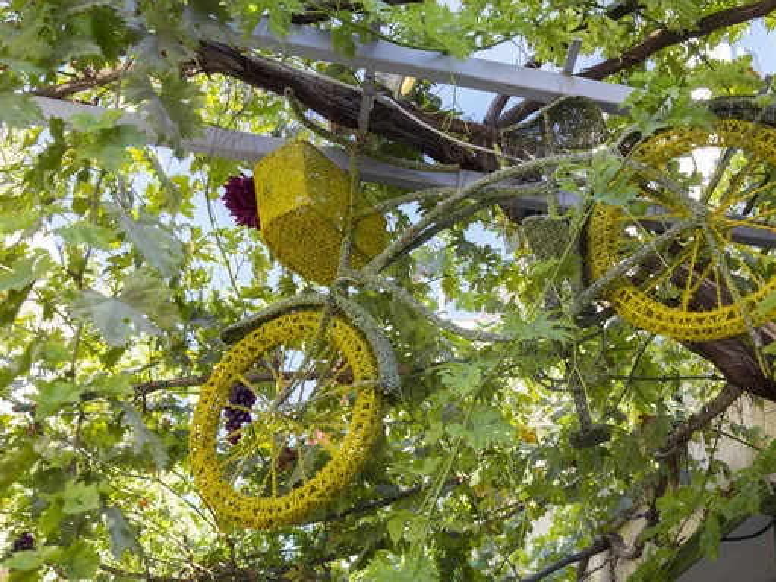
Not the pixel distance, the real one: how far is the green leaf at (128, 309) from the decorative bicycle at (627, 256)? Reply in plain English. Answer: The distance from the green leaf at (128, 309) to the decorative bicycle at (627, 256) is 4.2 ft.
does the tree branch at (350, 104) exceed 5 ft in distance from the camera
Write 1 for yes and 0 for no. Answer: 1
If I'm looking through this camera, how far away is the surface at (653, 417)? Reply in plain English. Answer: The depth at the surface at (653, 417) is 15.2 ft.
